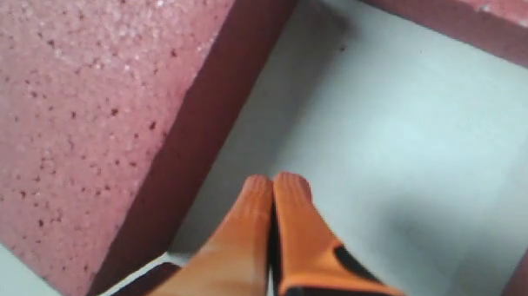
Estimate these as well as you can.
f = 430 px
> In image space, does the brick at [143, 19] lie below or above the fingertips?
In the photo, the brick at [143, 19] is above the fingertips.
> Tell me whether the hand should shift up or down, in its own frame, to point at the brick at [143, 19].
You'd move up.
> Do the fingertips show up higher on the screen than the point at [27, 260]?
Yes.
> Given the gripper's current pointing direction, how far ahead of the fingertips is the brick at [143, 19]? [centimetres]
About 2.2 cm.
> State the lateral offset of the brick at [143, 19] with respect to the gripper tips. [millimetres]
37 mm left, approximately.
